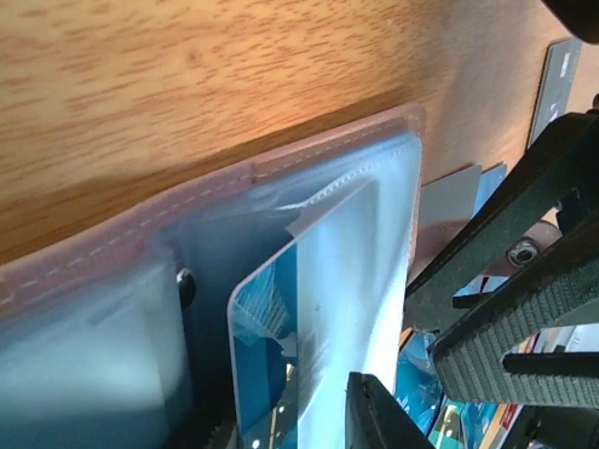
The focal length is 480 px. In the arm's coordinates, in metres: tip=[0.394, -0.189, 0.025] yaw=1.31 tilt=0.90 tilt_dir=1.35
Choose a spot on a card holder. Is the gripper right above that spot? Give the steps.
Card holder: at (62, 362)
Where the gripper would land: (289, 393)
Gap right in the picture ≈ -0.040 m
Gap up in the picture ≈ 0.030 m
Picture right, in the arm's axes = (cos(yaw), sin(yaw)) = (cos(1.31), sin(1.31)) = (0.258, 0.966)
Picture up, in the arm's axes = (-sin(yaw), cos(yaw)) = (-0.966, 0.258)
Move = gap right · picture right + gap up · picture up = -0.040 · (0.258, 0.966) + 0.030 · (-0.966, 0.258) = (-0.039, -0.031) m
New position = tip + move = (0.394, -0.189) + (-0.039, -0.031) = (0.355, -0.220) m
Distance to move = √((-0.039)² + (-0.031)²) = 0.050 m
Lined up (within 0.02 m)? 0.050 ≥ 0.02, so no
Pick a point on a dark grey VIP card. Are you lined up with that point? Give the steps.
Dark grey VIP card: at (562, 59)
Where the gripper would land: (289, 393)
Gap right in the picture ≈ 0.197 m
Gap up in the picture ≈ 0.055 m
Picture right, in the arm's axes = (cos(yaw), sin(yaw)) = (cos(1.31), sin(1.31)) = (0.258, 0.966)
Picture up, in the arm's axes = (-sin(yaw), cos(yaw)) = (-0.966, 0.258)
Move = gap right · picture right + gap up · picture up = 0.197 · (0.258, 0.966) + 0.055 · (-0.966, 0.258) = (-0.002, 0.204) m
New position = tip + move = (0.394, -0.189) + (-0.002, 0.204) = (0.392, 0.015) m
Distance to move = √((-0.002)² + 0.204²) = 0.204 m
Lined up (within 0.02 m)? 0.204 ≥ 0.02, so no
